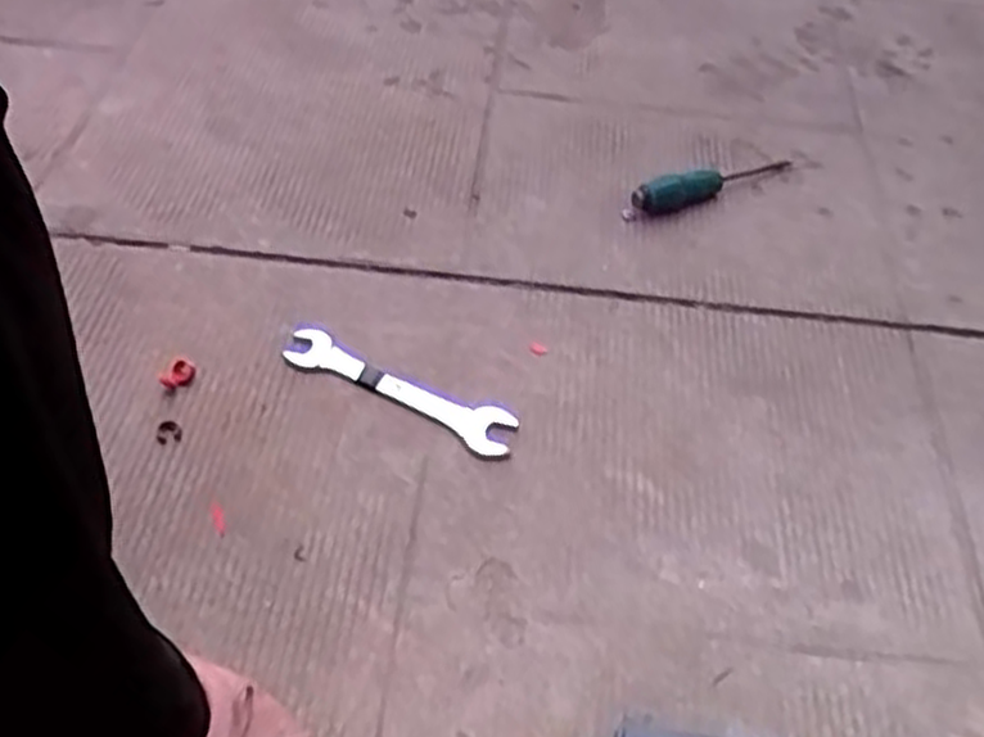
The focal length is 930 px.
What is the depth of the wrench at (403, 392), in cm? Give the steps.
Edges: (289, 347), (510, 454)
Physical size across the line of sight ≈ 19.4 cm
Apparent size = sqrt((510 - 289)^2 + (454 - 347)^2) = 246 px
Distance = focal length * physical size / apparent size = 930 * 19.4 / 246 = 73.3 cm
